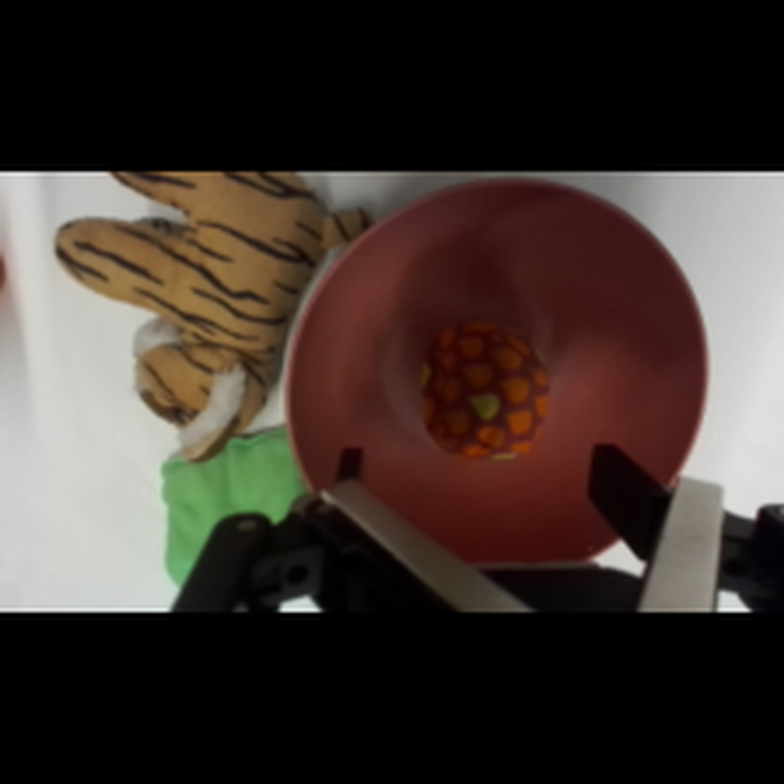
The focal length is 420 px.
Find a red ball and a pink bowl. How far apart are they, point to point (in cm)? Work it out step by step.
Red ball: pixel (484, 390), depth ≈ 21.8 cm
Pink bowl: pixel (649, 299), depth ≈ 17.8 cm
Gap in the image plane ≈ 7.2 cm
Depth gap = 21.8 − 17.8 = 4.0 cm
Straight-line distance = √(gap in the image plane² + depth gap²) = √(7.2² + 4.0²) = 8.2 cm
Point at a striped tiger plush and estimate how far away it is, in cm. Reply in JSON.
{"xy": [229, 288], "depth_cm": 16.1}
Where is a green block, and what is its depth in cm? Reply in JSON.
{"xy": [229, 498], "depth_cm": 21.9}
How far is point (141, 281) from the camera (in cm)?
15.1
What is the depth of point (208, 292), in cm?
15.9
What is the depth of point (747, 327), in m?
0.228
